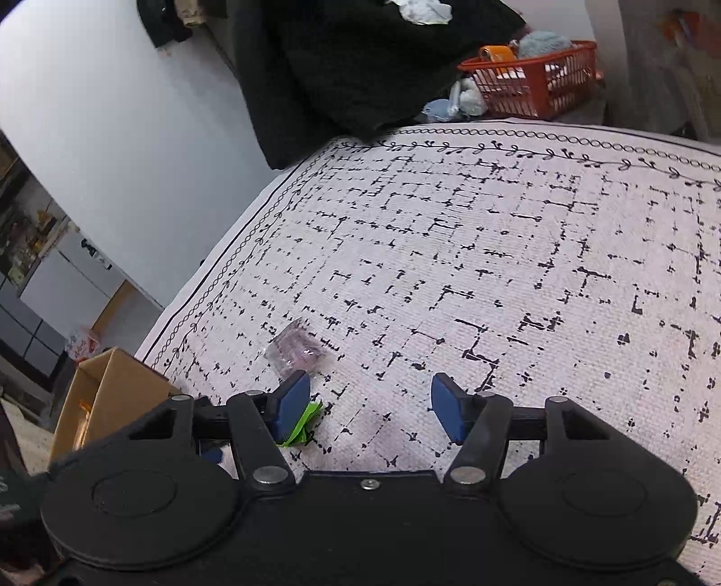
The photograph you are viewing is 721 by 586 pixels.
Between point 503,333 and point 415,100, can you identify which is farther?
point 415,100

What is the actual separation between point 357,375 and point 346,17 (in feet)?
1.510

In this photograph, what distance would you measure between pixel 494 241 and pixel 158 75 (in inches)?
56.76

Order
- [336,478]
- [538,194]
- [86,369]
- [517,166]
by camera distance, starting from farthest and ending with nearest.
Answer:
[86,369] > [517,166] > [538,194] > [336,478]

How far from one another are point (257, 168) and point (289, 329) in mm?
1374

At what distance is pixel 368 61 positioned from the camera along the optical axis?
385 millimetres

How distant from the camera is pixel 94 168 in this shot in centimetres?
87.0

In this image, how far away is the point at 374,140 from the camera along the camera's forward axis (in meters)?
0.421

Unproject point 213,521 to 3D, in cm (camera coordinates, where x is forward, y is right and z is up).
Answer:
(4.0, -2.5, -3.6)

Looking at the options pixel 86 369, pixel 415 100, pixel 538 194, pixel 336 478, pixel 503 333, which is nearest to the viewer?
pixel 336 478

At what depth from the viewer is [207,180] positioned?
1.242m

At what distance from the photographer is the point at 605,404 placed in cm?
13.3

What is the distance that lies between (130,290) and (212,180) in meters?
1.358

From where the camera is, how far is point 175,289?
1.262 metres

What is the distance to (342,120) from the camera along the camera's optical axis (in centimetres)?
39.7

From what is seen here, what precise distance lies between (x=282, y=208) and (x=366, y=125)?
0.157m

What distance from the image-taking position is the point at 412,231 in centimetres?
28.4

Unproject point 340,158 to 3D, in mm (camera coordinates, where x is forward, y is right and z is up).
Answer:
(441, -42, 193)

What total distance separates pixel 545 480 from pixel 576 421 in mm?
33

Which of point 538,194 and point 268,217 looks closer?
point 538,194

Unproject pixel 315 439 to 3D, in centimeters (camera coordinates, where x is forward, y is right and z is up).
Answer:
(20.9, -3.7, -9.5)

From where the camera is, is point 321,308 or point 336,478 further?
point 321,308

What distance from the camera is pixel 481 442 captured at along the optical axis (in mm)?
69
